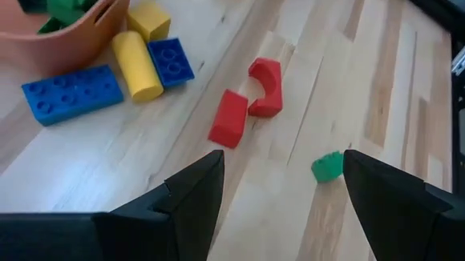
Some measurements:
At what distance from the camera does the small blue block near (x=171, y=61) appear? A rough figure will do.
26 cm
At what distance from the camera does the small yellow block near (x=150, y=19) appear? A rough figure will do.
25 cm
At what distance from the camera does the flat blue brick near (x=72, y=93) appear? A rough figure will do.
21 cm
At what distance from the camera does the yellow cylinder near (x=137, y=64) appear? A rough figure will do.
24 cm
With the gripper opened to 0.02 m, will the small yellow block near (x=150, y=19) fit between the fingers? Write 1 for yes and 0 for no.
0
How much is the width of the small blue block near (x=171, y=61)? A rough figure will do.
3 cm
